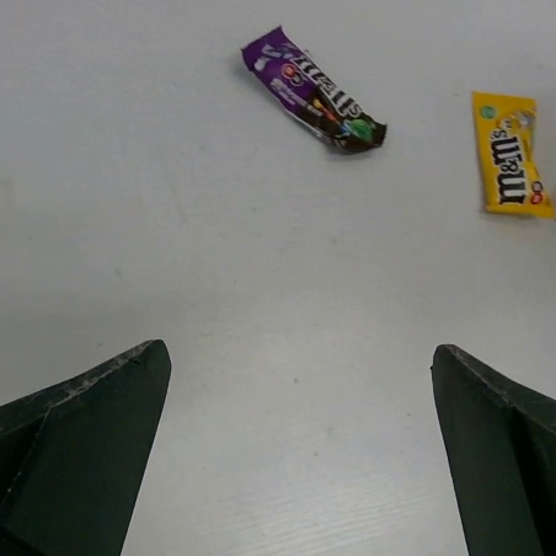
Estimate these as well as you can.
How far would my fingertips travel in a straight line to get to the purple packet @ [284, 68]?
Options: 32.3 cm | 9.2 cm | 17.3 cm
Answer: 32.3 cm
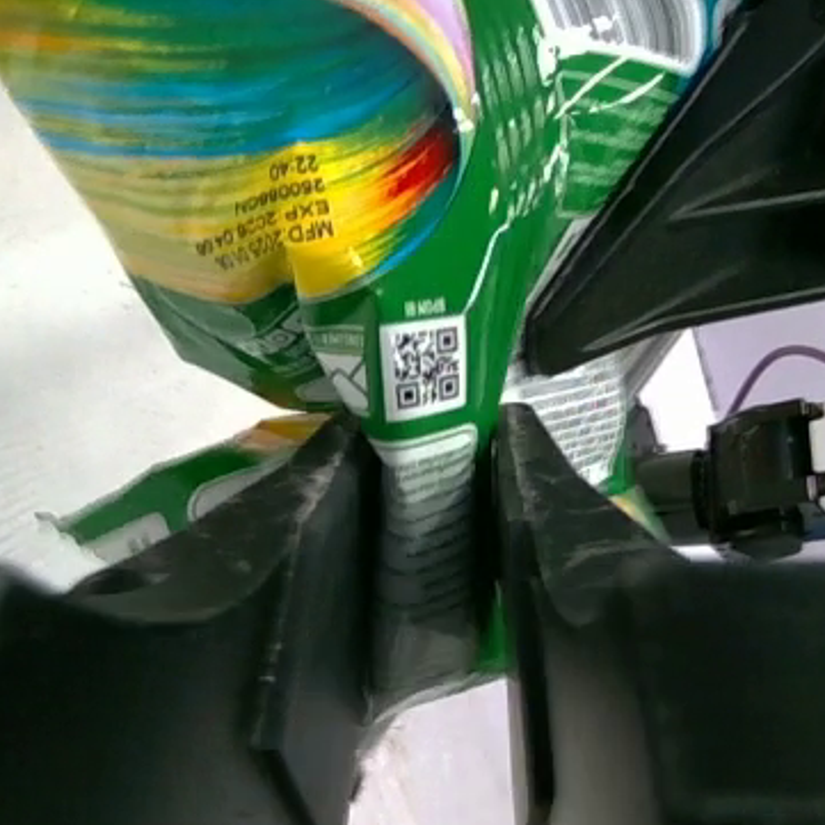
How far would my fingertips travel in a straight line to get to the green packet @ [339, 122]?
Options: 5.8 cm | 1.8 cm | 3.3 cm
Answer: 5.8 cm
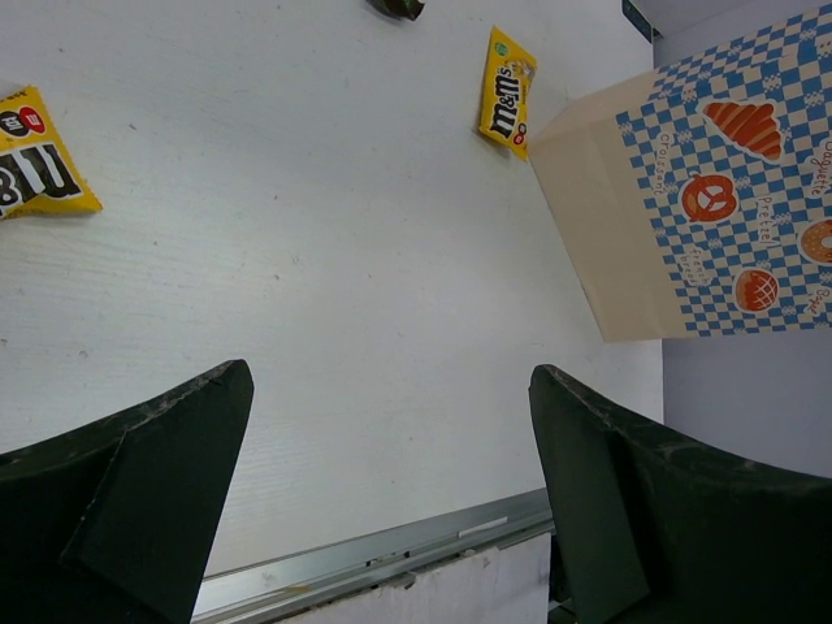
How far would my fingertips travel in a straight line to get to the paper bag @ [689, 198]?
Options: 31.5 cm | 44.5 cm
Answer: 44.5 cm
